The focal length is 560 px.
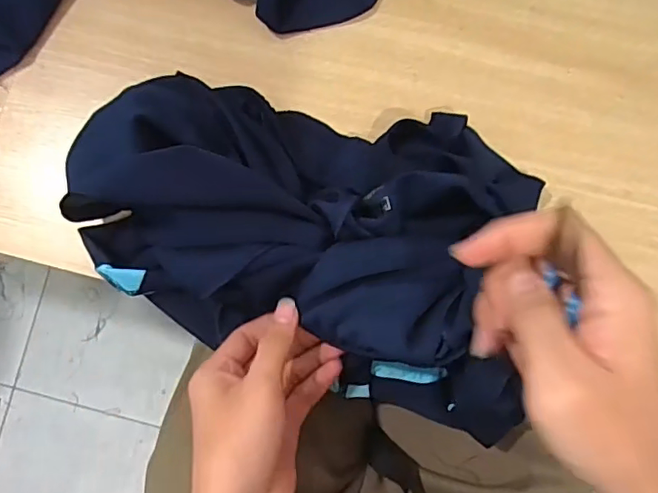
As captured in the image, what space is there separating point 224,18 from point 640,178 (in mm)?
359

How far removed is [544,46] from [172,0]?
0.308 metres

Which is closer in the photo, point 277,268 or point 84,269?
point 277,268

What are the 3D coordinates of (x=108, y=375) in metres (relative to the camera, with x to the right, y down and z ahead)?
(-0.492, 0.288, 1.225)

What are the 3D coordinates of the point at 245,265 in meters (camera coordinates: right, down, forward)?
(-0.056, 0.013, 0.375)

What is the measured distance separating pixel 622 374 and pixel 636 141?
277 millimetres

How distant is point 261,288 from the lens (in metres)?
0.383

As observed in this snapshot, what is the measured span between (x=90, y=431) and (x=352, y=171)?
3.491ft

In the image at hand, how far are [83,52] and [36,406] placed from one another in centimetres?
102.4

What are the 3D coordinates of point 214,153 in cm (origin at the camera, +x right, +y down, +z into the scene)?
(-8.0, -6.5, 38.5)

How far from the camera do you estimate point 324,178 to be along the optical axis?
0.424 m

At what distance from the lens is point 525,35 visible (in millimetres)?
459

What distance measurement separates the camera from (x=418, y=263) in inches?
14.57

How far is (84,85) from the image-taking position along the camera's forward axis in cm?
44.9

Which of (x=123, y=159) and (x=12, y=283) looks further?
(x=12, y=283)

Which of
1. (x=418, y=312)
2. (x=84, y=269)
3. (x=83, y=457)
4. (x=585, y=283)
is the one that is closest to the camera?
(x=585, y=283)

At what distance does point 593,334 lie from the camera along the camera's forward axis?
0.818 feet

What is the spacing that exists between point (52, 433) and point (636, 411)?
1.265 meters

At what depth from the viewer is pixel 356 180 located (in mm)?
423

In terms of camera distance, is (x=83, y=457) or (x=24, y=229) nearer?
(x=24, y=229)

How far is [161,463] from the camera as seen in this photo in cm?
47.0

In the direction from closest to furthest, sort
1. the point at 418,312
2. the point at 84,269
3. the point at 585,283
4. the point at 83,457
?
the point at 585,283 → the point at 418,312 → the point at 84,269 → the point at 83,457

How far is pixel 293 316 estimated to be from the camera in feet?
1.251
